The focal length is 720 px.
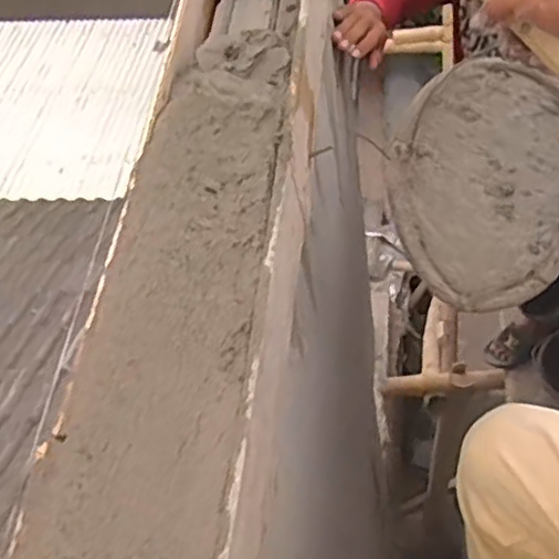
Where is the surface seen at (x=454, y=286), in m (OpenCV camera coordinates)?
(0.164, 0.006, 0.666)

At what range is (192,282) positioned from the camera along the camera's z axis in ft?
1.886

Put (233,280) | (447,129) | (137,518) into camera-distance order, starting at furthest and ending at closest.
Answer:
(447,129) → (233,280) → (137,518)

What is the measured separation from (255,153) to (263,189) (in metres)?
0.044

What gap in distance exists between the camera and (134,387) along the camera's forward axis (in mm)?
537

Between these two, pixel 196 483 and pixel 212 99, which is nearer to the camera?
pixel 196 483

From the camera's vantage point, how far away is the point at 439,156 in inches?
28.17

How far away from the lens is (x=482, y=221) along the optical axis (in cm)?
68.6

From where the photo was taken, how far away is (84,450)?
1.712 ft

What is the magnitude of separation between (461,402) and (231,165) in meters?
1.778

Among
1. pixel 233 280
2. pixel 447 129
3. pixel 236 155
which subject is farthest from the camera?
pixel 447 129

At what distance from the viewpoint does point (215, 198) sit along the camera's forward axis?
614 millimetres

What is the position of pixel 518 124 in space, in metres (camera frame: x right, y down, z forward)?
(0.246, -0.160, 0.707)

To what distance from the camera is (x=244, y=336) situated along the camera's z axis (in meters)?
0.545

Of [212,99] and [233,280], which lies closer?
[233,280]

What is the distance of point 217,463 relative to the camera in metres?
0.505

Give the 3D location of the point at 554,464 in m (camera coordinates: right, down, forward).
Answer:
(0.228, 0.152, 0.593)

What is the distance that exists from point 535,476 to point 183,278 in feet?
1.080

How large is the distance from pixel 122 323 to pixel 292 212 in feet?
0.544

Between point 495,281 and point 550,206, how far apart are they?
0.095 meters

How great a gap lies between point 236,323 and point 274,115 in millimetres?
203

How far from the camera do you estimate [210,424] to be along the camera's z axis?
1.693ft
